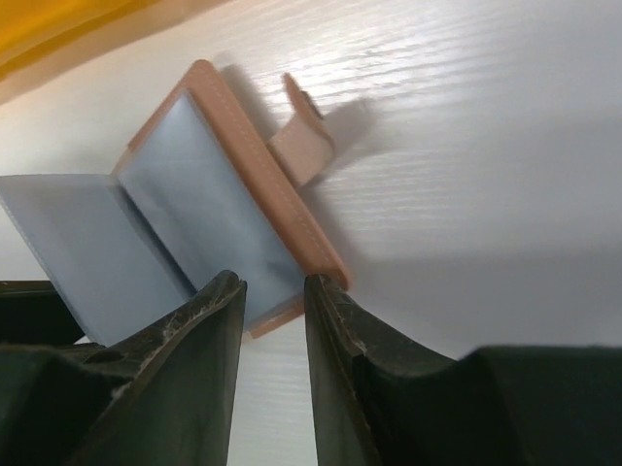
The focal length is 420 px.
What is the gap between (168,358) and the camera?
7.0 cm

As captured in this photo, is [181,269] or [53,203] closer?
[53,203]

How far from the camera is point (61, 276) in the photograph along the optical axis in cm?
14.5

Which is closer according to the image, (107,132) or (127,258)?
(127,258)

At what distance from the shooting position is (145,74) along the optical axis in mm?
183

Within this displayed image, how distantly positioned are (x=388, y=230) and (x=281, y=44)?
0.268 feet

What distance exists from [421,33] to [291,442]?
0.604 ft

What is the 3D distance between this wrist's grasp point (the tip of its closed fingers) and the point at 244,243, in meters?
0.03

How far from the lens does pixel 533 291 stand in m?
0.15

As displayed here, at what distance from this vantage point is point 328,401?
0.303 ft

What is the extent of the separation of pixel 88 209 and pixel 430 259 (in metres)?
0.14

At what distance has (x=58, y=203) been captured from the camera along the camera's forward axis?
0.16m

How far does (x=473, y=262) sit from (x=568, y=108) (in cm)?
5.7

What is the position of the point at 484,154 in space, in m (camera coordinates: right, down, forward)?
(0.058, -0.026, 0.144)

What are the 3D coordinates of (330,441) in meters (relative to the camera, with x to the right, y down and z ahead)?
(0.004, 0.045, 0.090)

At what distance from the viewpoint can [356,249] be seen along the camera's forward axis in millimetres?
167

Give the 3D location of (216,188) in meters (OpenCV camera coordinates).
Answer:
(-0.039, -0.018, 0.171)

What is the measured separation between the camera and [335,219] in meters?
0.17

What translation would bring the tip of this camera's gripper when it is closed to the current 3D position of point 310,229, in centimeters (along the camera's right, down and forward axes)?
(1.3, -1.9, 1.3)

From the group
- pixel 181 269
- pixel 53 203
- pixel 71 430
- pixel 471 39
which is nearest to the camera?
pixel 71 430

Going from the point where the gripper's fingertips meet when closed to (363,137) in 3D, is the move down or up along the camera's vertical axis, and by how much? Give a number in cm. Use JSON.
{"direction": "up", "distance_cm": 5.3}

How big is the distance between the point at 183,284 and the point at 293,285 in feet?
0.18

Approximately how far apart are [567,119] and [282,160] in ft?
0.32

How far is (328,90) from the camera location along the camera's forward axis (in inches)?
6.16

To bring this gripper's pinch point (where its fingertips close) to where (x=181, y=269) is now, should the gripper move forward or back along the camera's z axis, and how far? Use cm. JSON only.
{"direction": "forward", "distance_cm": 4.2}

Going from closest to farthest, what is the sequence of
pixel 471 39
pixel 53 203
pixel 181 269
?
pixel 471 39
pixel 53 203
pixel 181 269
